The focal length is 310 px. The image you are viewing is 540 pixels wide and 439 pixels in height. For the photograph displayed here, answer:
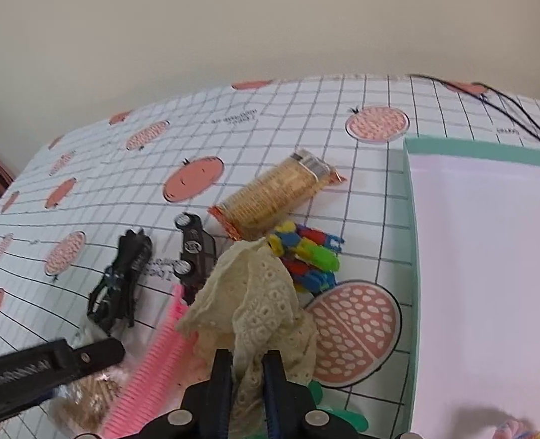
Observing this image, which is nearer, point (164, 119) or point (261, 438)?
point (261, 438)

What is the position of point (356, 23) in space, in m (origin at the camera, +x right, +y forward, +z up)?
(0.123, 0.354, 0.277)

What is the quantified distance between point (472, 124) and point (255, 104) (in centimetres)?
25.7

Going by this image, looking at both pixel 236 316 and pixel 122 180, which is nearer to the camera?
pixel 236 316

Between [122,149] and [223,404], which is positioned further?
[122,149]

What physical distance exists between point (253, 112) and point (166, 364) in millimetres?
309

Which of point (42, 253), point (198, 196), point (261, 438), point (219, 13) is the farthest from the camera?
point (219, 13)

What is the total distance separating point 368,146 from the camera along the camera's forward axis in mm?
270

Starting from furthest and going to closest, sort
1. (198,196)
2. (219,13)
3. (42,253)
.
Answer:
1. (219,13)
2. (42,253)
3. (198,196)

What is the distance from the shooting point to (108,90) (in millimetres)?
584

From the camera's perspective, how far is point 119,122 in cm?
52.6

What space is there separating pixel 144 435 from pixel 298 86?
410 mm

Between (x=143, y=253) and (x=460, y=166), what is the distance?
10.60 inches

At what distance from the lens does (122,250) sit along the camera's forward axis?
9.06 inches

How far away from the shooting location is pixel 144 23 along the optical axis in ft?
1.433

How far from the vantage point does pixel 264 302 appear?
4.81 inches

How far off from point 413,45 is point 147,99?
499 mm

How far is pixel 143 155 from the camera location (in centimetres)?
39.0

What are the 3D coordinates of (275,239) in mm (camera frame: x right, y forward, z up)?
(3, 179, -11)

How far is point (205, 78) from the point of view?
0.503m

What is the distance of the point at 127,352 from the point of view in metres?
0.196

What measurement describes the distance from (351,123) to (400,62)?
0.184m

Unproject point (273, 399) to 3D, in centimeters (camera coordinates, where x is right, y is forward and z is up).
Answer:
(0.2, 8.2, -5.4)
